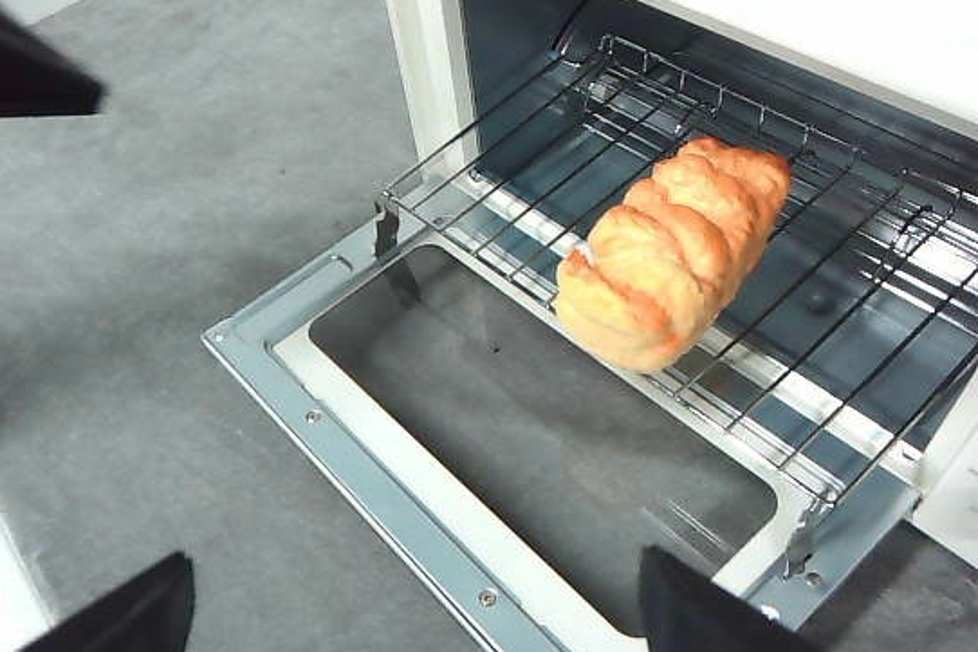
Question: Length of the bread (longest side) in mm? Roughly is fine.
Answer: around 100 mm

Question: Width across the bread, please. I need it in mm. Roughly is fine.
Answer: around 56 mm

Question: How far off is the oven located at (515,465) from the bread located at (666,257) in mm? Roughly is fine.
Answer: around 138 mm

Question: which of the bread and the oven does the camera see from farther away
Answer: the oven

